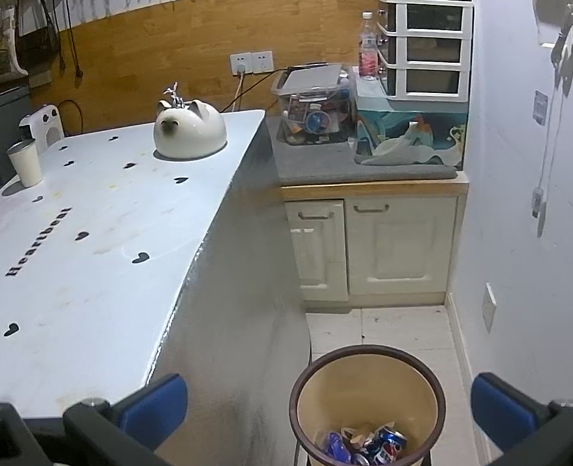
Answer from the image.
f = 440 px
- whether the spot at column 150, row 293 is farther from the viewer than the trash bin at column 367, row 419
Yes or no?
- no
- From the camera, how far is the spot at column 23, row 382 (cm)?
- 44.3 centimeters
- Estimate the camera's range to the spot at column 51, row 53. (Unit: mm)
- 1682 millimeters
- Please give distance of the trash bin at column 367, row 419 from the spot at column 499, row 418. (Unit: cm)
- 80.7 centimeters
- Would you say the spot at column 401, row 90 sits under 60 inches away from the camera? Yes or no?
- yes
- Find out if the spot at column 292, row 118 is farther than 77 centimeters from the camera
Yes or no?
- yes
